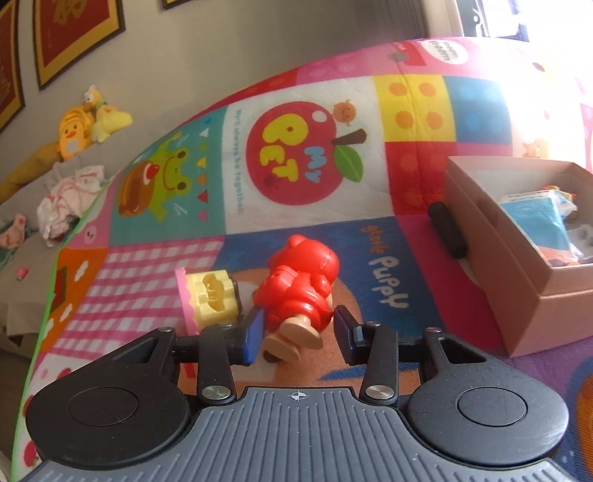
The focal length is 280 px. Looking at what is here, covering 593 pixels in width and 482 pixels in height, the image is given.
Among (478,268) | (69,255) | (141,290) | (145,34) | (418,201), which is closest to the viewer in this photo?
(478,268)

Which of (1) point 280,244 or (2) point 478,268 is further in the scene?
(1) point 280,244

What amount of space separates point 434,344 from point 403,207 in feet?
0.83

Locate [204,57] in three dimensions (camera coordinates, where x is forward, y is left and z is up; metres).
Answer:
(0.921, 0.388, 0.786)

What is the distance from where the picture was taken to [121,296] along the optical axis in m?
0.27

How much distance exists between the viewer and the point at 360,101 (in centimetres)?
29.9

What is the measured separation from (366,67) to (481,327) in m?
0.34

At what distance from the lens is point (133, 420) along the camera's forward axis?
4.5 cm

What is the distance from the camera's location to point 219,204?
1.082 ft

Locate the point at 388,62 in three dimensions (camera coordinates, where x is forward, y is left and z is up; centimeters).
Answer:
(30.2, -12.5, 24.8)

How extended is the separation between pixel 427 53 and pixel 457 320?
0.36 meters

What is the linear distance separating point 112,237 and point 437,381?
0.43m

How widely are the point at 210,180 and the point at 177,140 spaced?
9.6 cm

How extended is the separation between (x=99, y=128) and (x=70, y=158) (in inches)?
10.44

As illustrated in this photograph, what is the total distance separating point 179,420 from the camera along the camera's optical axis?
0.05 m

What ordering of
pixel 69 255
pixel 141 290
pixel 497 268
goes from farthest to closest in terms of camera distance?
pixel 69 255
pixel 141 290
pixel 497 268

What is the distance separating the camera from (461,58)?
279 millimetres

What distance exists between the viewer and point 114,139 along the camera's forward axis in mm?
885

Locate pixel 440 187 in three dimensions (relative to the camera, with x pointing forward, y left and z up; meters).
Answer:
(0.302, -0.176, 0.070)

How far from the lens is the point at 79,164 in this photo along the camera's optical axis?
35.96 inches

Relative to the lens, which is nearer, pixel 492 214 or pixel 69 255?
pixel 492 214

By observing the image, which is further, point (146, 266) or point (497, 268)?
point (146, 266)

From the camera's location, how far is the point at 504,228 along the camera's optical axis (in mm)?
140
